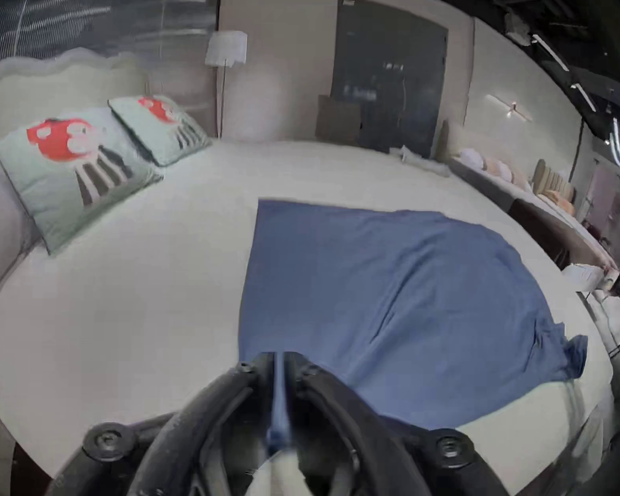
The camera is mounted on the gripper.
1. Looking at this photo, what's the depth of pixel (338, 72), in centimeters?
About 213 cm.
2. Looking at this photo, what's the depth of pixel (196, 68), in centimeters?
About 157 cm.
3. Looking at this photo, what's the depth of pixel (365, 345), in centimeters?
About 23 cm.
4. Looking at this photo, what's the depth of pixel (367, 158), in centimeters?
About 102 cm.
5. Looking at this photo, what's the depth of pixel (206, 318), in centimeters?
About 23 cm.
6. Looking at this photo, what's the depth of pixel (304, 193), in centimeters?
About 55 cm.
